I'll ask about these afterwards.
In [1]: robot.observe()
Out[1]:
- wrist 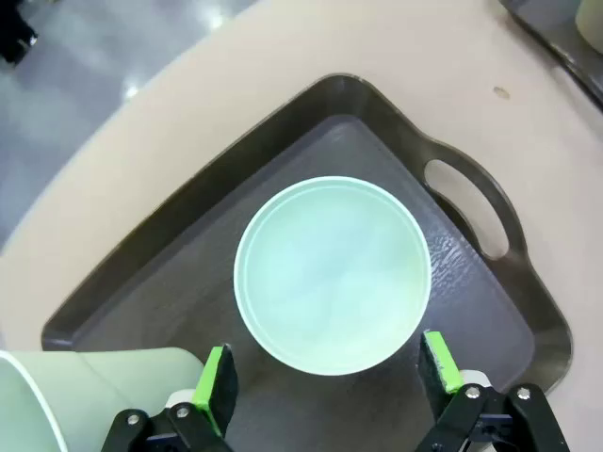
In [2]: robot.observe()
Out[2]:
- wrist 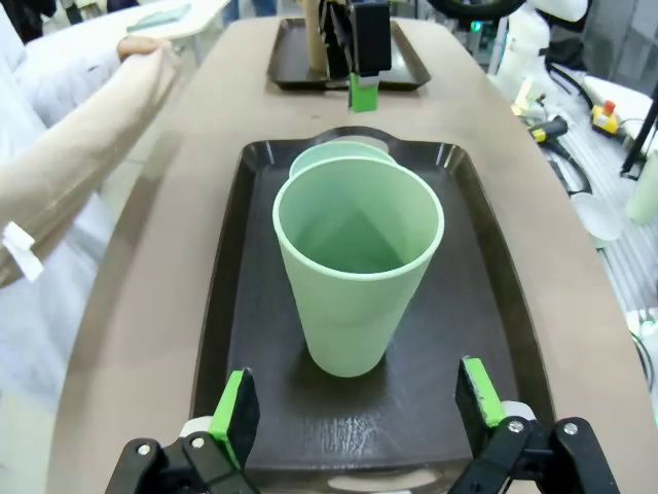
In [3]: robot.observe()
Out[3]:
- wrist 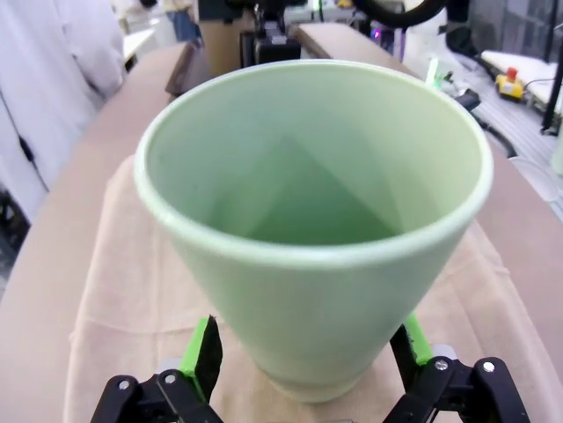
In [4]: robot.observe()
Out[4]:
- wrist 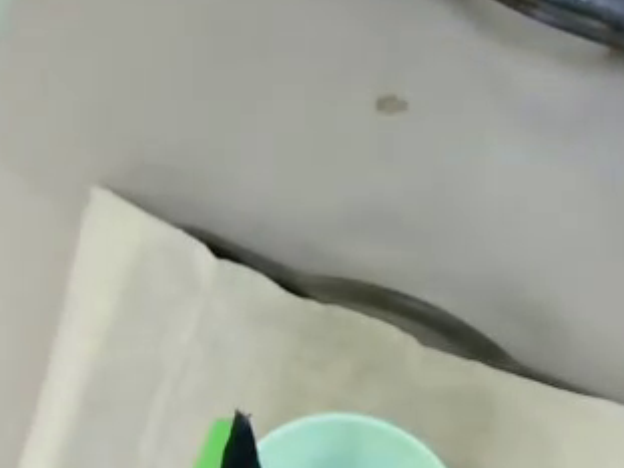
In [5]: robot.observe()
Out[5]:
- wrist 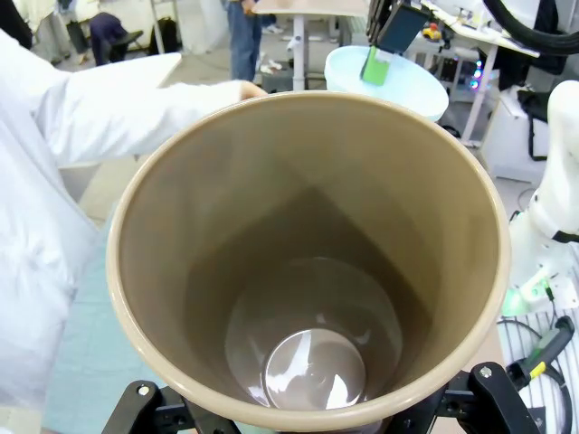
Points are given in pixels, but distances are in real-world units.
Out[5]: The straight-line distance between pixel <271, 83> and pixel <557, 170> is 1.81 meters.
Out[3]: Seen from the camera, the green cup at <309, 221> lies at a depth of 0.14 meters.
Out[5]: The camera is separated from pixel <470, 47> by 1.92 meters.
